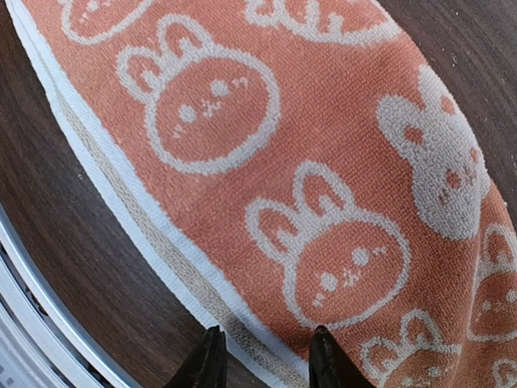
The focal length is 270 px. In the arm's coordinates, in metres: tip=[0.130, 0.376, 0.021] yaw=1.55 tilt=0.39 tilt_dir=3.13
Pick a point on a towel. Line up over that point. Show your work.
Towel: at (277, 147)
Spot straight below the gripper: (267, 334)
Error right in the image: about 0.006 m
Error up in the image: about 0.069 m
Image right, in the arm's axes = (cos(yaw), sin(yaw)) = (cos(1.55), sin(1.55)) = (0.021, 1.000)
Image up, in the arm's axes = (-sin(yaw), cos(yaw)) = (-1.000, 0.021)
Move = error right * image right + error up * image up = 0.006 * (0.021, 1.000) + 0.069 * (-1.000, 0.021) = (-0.069, 0.007) m
New position = tip + move = (0.130, 0.376) + (-0.069, 0.007) = (0.061, 0.383) m
Distance to move = sqrt((-0.069)^2 + 0.007^2) = 0.069 m
Lined up before the move (within 0.02 m)? 0.069 >= 0.02, so no
